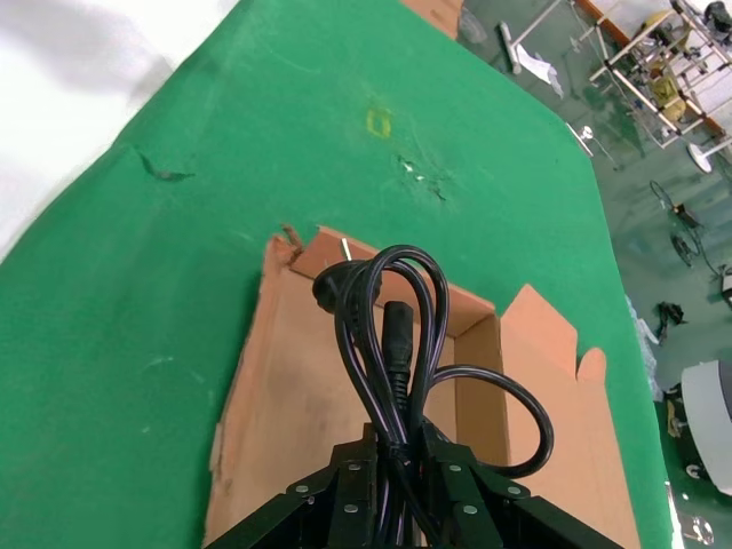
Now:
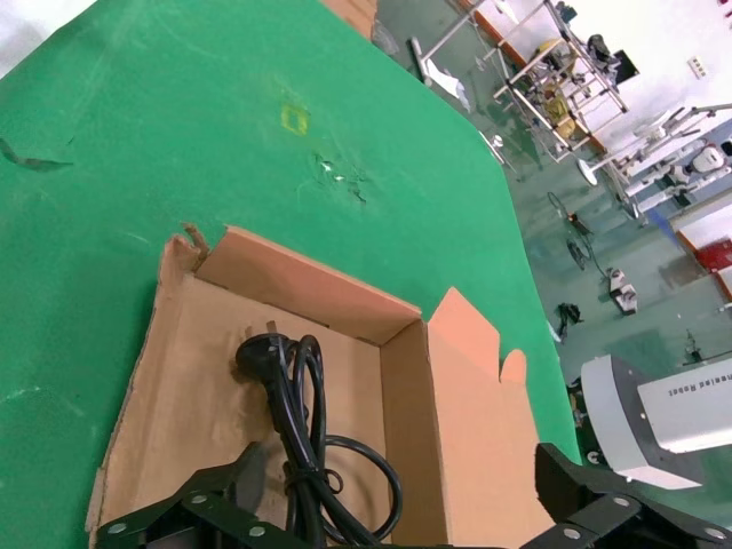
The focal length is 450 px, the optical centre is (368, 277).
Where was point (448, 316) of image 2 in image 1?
[523, 312]
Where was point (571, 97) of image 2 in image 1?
[682, 75]
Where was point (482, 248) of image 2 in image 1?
[563, 245]
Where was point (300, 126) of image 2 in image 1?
[384, 129]
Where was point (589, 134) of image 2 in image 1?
[703, 115]
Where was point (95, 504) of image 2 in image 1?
[216, 451]
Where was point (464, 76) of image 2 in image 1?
[558, 59]
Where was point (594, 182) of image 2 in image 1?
[707, 169]
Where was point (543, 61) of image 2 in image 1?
[650, 36]
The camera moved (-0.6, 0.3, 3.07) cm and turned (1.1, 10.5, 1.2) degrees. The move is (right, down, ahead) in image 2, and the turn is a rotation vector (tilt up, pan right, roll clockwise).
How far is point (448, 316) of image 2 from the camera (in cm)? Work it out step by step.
In image 1: (523, 312)
Lens distortion: small
Without the rotation = (523, 312) rotated by (-1.1, -10.5, -1.2) degrees = (436, 317)
Disparity in x = 436 - 448 = -12 px
Pixels from centre = 436 - 368 = 68 px
Depth = (focal length × move right - pixels from centre × move ahead) / disparity = (450 × (-0.6) - 68 × 3.07) / (-12) = (-270 - 208.76) / (-12) = -478.76 / (-12) = 39.9 cm
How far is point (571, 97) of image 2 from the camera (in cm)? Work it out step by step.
In image 1: (682, 75)
Lens distortion: small
Without the rotation = (682, 75) rotated by (-1.1, -10.5, -1.2) degrees = (567, 100)
Disparity in x = 567 - 571 = -4 px, too small to triangulate
Estimated depth ≈ 432.6 cm
